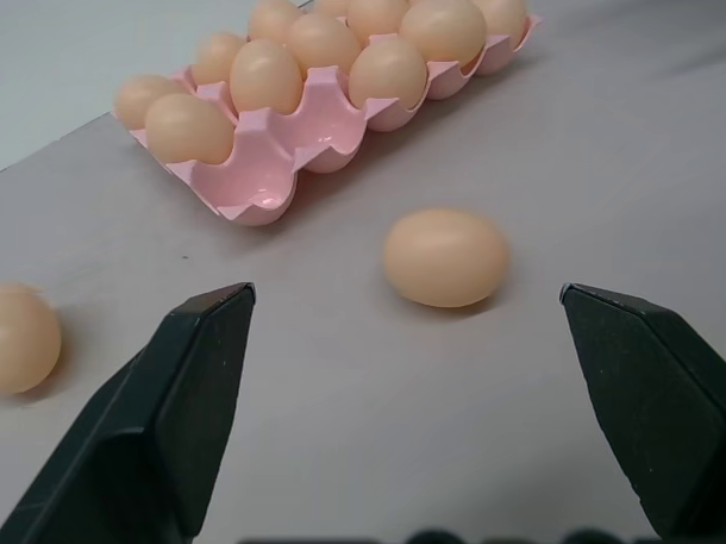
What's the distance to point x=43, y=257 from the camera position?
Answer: Roughly 0.24 m.
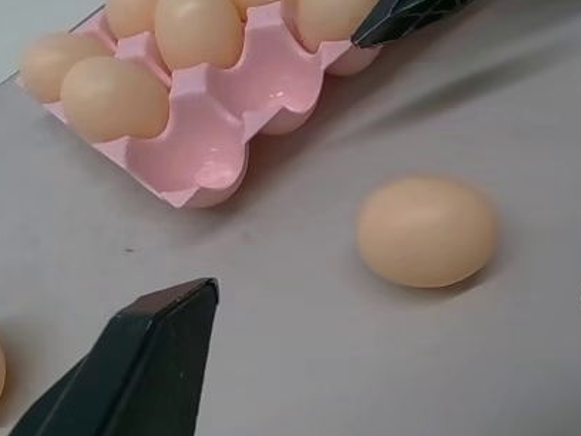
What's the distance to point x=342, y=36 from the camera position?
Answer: Roughly 0.24 m.
